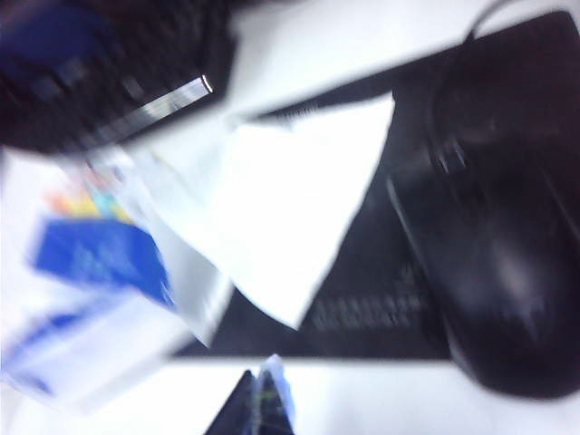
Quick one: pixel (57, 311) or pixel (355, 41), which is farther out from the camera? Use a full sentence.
Comparing pixel (57, 311) and pixel (355, 41), the more distant object is pixel (355, 41).
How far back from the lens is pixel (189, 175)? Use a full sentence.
The camera is separated from pixel (189, 175) by 20.5 centimeters.
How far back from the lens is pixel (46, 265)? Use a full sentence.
The camera's distance to pixel (46, 265) comes out to 19.3 centimeters.
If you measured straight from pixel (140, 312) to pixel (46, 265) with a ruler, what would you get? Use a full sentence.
Taking depth into account, pixel (140, 312) and pixel (46, 265) are 4.7 centimeters apart.
